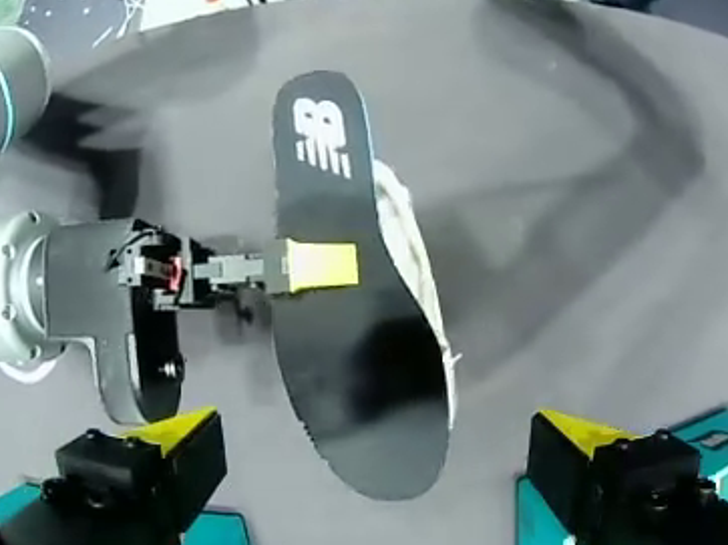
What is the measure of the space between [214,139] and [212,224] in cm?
10.0

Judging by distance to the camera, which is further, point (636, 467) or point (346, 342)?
point (346, 342)

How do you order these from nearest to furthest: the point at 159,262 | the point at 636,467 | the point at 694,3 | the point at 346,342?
the point at 636,467, the point at 159,262, the point at 346,342, the point at 694,3

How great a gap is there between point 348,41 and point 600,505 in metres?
0.523

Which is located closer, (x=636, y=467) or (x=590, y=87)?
(x=636, y=467)

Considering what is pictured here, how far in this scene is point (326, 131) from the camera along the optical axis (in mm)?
247

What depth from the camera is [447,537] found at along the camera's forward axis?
430mm

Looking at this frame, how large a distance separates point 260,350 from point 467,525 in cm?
31.7

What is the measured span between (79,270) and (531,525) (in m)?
0.473

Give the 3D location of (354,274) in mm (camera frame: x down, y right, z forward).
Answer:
(1, -5, 232)

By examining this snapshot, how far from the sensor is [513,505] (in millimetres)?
433

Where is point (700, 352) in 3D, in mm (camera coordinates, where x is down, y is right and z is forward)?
(115, 461, 445)

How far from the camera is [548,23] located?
472 mm

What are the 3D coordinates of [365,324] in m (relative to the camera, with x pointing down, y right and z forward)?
(0.028, 0.000, 0.230)

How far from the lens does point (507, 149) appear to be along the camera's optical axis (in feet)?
1.509

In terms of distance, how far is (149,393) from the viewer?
0.653 ft

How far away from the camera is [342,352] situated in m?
0.228

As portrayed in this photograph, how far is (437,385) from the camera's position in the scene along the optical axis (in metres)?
0.224

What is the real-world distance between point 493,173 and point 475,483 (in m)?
0.357

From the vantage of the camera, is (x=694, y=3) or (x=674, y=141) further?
(x=694, y=3)

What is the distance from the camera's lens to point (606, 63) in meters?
0.470

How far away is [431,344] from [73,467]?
7.54 inches

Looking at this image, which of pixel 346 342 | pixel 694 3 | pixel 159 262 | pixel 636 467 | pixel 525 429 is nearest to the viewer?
pixel 636 467
